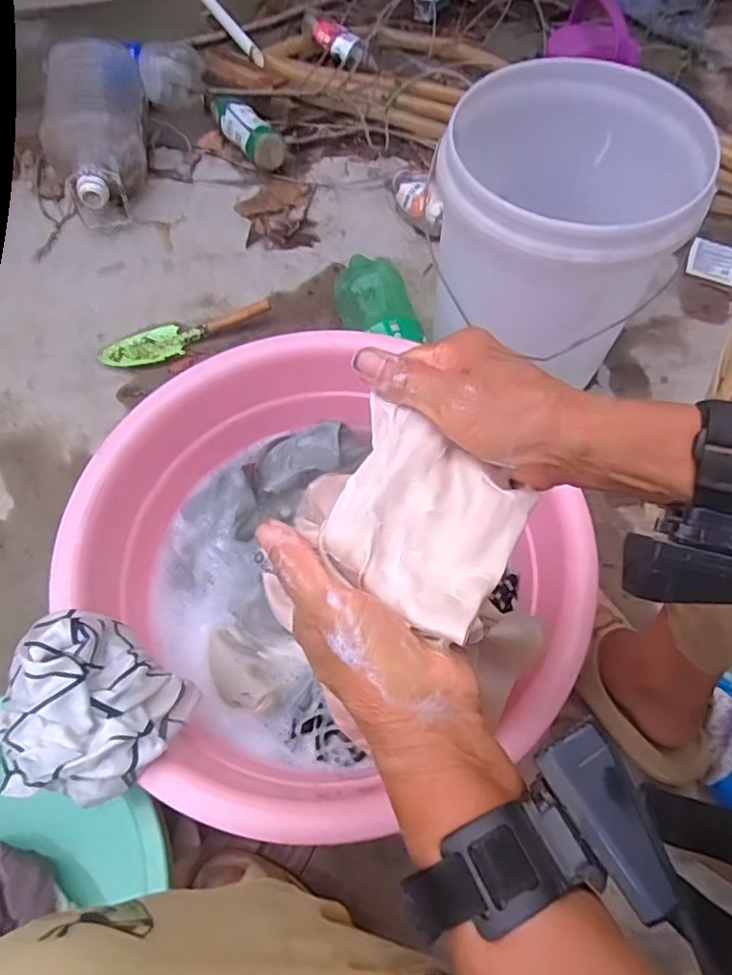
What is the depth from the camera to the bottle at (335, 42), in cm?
119.0
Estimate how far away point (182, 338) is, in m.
0.878
